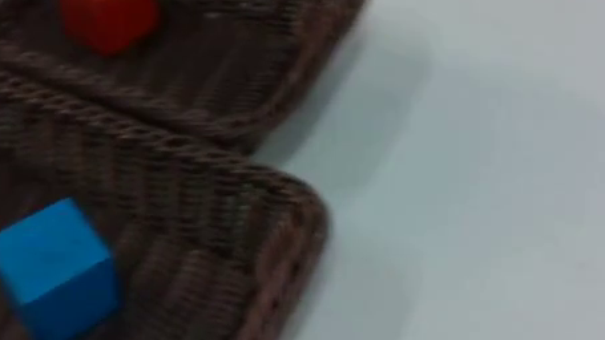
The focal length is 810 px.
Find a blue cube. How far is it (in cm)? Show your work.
Location: (52, 262)
Edges: (27, 216), (88, 328)
Span in pixels = √((88 − 27)² + (328 − 216)²) = 128 px
Real span ≈ 6.8 cm
Distance from the camera = focal length × real span / span in pixels = 810 × 6.8 / 128 = 43.0 cm
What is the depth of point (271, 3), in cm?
59.9
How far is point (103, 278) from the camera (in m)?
0.418
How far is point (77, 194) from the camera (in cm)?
50.5
